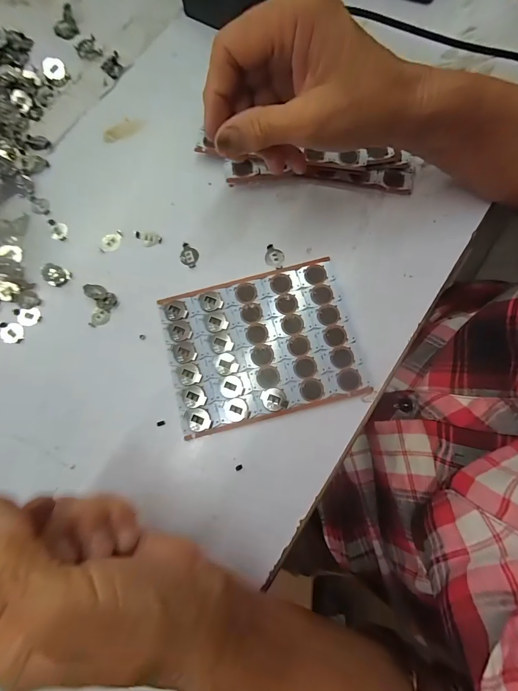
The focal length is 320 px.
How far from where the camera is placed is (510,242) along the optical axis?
1.319 ft

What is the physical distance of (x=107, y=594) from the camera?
137 millimetres

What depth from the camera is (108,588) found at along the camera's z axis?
0.460ft

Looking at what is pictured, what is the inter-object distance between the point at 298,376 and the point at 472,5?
41.4cm

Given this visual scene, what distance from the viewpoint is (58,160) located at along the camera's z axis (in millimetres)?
296

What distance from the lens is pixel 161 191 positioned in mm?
287

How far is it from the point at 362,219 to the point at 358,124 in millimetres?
99

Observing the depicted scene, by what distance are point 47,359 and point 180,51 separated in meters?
0.323

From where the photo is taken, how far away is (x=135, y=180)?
29.0 centimetres

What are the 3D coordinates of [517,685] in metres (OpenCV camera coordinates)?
(0.103, 0.136, 0.126)

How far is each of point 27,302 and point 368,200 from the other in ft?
1.013

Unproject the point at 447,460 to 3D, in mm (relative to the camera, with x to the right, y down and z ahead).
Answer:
(146, 89, 245)

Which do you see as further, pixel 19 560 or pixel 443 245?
pixel 443 245

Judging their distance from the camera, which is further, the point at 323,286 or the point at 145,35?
the point at 145,35

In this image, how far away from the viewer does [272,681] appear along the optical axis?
6.70 inches

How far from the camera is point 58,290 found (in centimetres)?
27.1

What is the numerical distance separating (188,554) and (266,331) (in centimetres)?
15.9

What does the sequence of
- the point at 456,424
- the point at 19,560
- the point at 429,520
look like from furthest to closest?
the point at 456,424, the point at 429,520, the point at 19,560

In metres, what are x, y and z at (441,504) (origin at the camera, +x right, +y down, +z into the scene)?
(0.125, 0.109, 0.217)

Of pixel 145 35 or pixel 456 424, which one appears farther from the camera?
pixel 145 35

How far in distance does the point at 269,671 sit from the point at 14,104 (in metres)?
0.497

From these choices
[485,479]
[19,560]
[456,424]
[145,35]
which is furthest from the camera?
[145,35]

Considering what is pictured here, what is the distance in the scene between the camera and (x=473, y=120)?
206 mm
